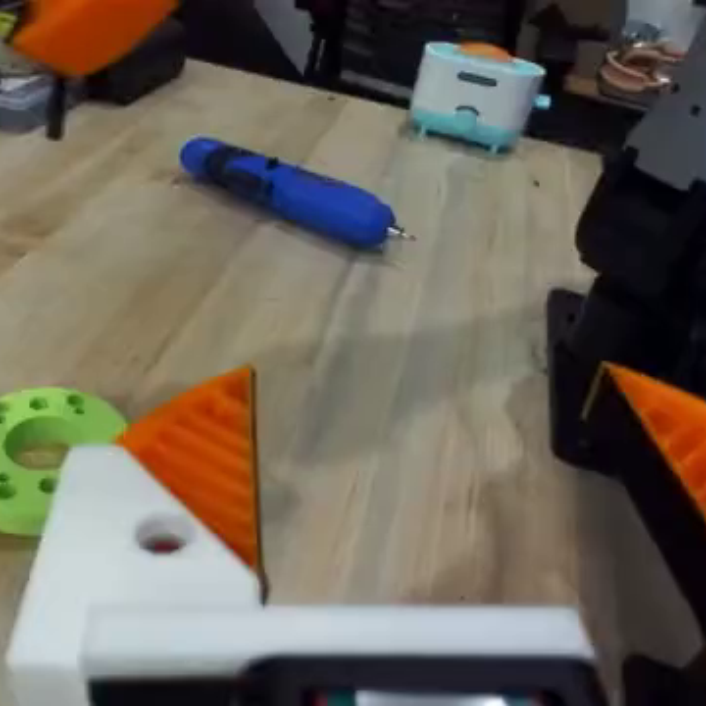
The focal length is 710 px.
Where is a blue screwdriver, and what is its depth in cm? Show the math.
Position in the image: (285, 191)
Edges: (180, 148), (403, 236)
Size in the image = √((403 - 180)² + (236 - 148)²) = 240 px
Physical size ≈ 21.3 cm
Distance = focal length · physical size / size in the image = 710 · 21.3 / 240 = 63.0 cm
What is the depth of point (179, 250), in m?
0.556
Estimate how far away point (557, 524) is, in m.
0.383
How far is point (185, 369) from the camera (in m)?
0.442
